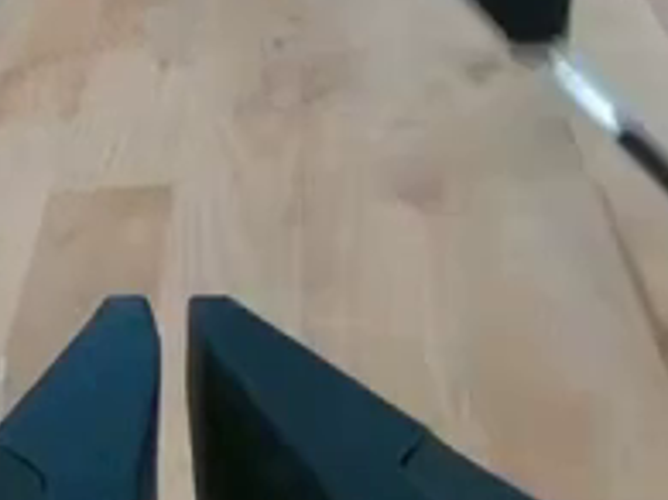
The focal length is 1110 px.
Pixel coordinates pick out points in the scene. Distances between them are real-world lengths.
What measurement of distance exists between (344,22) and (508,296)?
0.212m

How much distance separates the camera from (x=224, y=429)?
90 millimetres

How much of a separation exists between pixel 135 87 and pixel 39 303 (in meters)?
0.154

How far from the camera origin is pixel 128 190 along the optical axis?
0.437m

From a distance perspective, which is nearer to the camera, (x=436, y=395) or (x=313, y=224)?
(x=436, y=395)

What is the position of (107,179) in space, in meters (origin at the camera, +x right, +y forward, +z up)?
(-0.091, 0.443, 0.028)

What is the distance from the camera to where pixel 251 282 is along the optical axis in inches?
15.18

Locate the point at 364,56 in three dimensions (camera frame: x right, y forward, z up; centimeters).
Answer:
(1.2, 51.0, 8.7)

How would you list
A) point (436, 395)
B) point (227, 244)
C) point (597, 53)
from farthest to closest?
point (597, 53), point (227, 244), point (436, 395)

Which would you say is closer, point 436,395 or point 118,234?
point 436,395

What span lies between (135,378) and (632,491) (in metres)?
0.248

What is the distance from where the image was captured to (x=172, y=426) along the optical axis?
33.4 cm

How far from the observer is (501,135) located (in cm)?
44.9

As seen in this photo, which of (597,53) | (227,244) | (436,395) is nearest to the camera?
(436,395)

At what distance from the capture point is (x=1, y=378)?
0.352 meters

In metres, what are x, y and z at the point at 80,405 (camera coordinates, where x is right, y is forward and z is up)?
(-0.018, 0.079, -0.011)

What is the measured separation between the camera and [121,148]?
1.516ft

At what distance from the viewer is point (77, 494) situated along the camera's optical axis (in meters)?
0.066

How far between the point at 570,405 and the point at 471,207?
0.319 feet

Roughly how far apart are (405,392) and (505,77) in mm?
189

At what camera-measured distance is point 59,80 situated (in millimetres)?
517

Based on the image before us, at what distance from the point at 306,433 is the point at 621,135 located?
382mm
